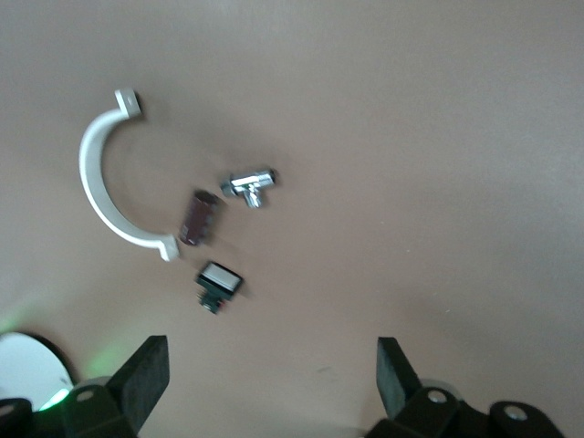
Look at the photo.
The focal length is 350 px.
Zoomed in at the top of this image and scrolling down, which of the silver fitting at (x=249, y=185) or the white-capped button at (x=219, y=285) comes into view first? Answer: The silver fitting.
Would pushing the white-capped button at (x=219, y=285) toward the gripper mean moving it leftward in the camera's view? Answer: No.
